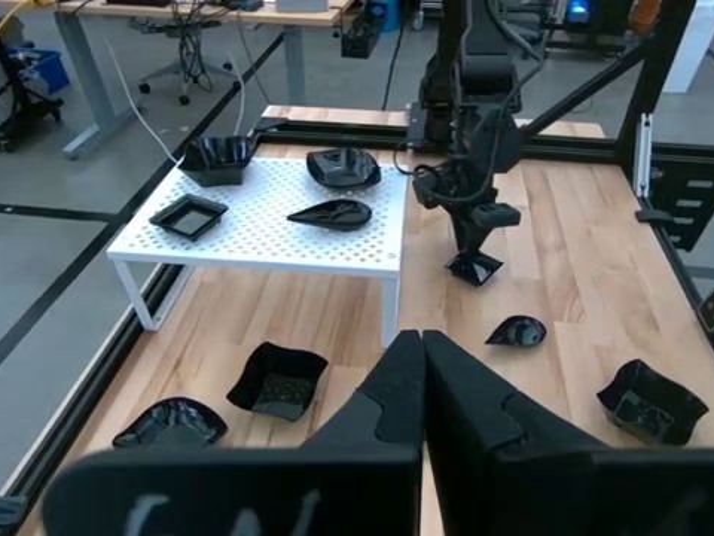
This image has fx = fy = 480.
Input: what's the gap in depth from point (554, 119) to point (36, 231)
Use cm.
Output: Estimated 126.6 cm.
